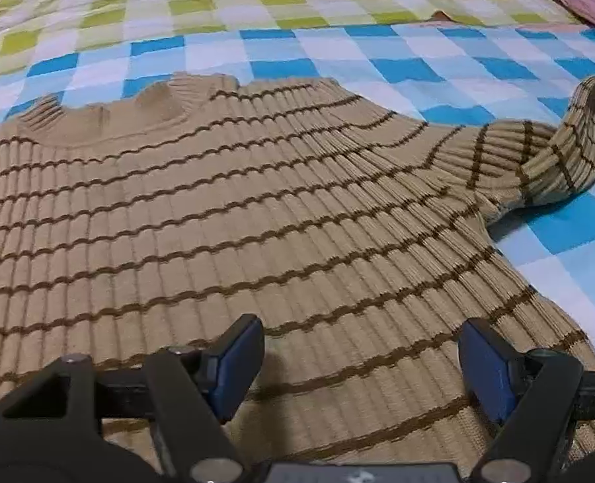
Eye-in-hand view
<question>What is the distance between the camera and the surface at (562, 429) in millimetres? Digits only.</question>
<answer>67</answer>
<question>How far off is the surface at (88, 405) from whoever took this picture in millimetres? Digits only.</question>
<answer>79</answer>
<question>Judging from the image, how far is the surface at (88, 405) from the surface at (161, 408) in millimetres? Digits only.</question>
<answer>14</answer>
<question>distance from camera to the surface at (482, 20) in millimetres? Digits only.</question>
<answer>555</answer>
<question>Which of the surface at (560, 198) or the surface at (161, 408) is the shorter distance from the camera?</question>
<answer>surface at (161, 408)</answer>
<question>Need the farther of the surface at (270, 86) and the surface at (137, 316) from the camera.</question>
<answer>surface at (270, 86)</answer>
<question>I'm wondering how far the surface at (482, 20) is from the surface at (137, 316). Report lengths in millimetres. Digits only.</question>
<answer>564</answer>
